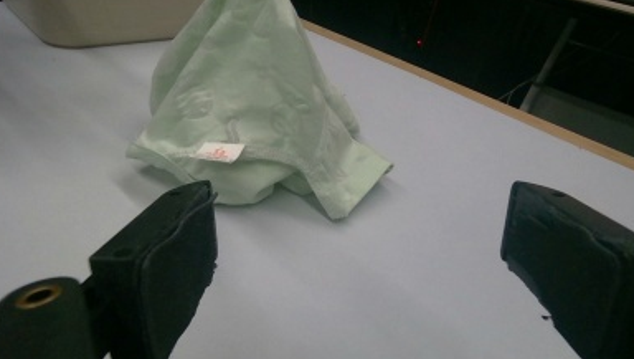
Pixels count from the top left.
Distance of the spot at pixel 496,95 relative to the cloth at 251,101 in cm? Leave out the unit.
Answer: 175.1
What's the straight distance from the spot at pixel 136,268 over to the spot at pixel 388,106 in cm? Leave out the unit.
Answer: 34.4
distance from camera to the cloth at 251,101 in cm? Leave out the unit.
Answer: 20.2
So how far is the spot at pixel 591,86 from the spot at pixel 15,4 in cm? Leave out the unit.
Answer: 175.1
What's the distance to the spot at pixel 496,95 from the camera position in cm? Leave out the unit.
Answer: 166.9
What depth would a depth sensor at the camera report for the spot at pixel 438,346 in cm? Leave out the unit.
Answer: 16.8
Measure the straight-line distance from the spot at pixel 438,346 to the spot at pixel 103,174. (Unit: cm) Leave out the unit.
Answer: 21.6
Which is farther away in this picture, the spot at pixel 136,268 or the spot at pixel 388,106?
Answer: spot at pixel 388,106
